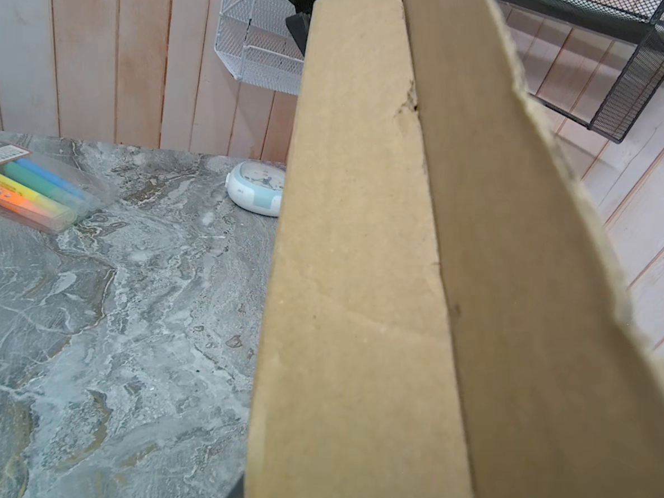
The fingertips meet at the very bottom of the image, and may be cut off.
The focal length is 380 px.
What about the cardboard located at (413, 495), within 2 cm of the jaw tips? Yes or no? no
